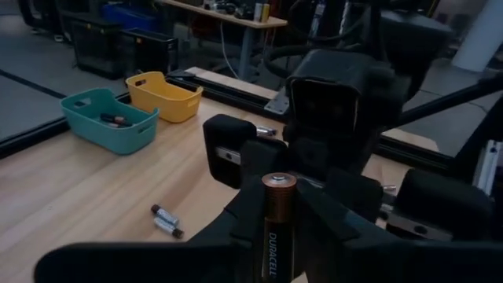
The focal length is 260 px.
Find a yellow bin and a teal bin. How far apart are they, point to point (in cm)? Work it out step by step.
Yellow bin: pixel (170, 103), depth ≈ 51.1 cm
Teal bin: pixel (84, 105), depth ≈ 47.6 cm
Offset across the image ≈ 15.2 cm
Depth offset = 51.1 − 47.6 = 3.5 cm
Straight-line distance = √(offset across the image² + depth offset²) = √(15.2² + 3.5²) = 15.6 cm
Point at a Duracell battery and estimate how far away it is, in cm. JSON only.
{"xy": [280, 181], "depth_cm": 9.8}
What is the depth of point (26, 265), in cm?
26.7
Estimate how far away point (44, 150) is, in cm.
41.4
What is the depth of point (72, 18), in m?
2.422
